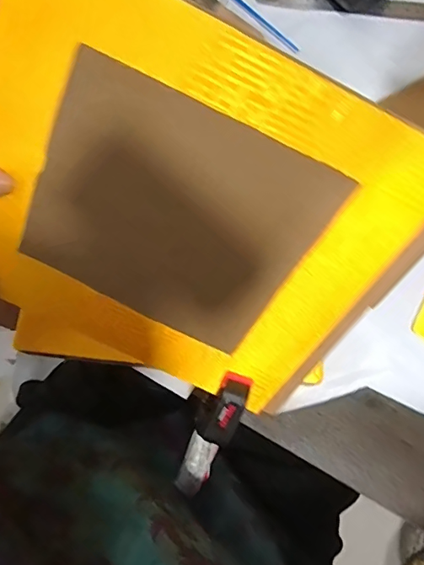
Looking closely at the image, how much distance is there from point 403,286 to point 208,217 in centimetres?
25.5

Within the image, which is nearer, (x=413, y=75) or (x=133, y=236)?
(x=133, y=236)

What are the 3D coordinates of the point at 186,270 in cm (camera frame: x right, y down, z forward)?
(-1.5, -0.7, 28.1)

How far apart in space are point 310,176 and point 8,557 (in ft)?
0.76

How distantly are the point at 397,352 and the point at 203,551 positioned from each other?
9.87 inches

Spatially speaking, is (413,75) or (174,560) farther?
(413,75)

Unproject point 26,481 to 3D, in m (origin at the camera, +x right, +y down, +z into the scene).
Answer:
(-0.105, 0.113, 0.264)

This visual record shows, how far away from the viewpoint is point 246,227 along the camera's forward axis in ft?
0.86

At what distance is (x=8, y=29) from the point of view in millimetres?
226

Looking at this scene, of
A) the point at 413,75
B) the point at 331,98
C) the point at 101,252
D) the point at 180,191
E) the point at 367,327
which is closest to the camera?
the point at 331,98

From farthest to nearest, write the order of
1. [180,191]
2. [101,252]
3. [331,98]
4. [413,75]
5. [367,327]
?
1. [413,75]
2. [367,327]
3. [101,252]
4. [180,191]
5. [331,98]

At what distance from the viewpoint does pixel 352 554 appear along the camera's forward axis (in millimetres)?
1005

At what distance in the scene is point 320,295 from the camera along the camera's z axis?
0.28 metres

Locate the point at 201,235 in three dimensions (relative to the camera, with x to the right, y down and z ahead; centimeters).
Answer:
(-0.6, -2.7, 26.8)

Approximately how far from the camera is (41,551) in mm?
223

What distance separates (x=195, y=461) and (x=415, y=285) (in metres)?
0.25

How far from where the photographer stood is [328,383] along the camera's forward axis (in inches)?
16.11

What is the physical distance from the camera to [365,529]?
39.76 inches

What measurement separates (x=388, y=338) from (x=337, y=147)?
23.6 cm

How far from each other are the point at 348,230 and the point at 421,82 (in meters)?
0.34

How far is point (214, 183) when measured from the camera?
25.1cm

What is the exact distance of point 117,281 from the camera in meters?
0.30
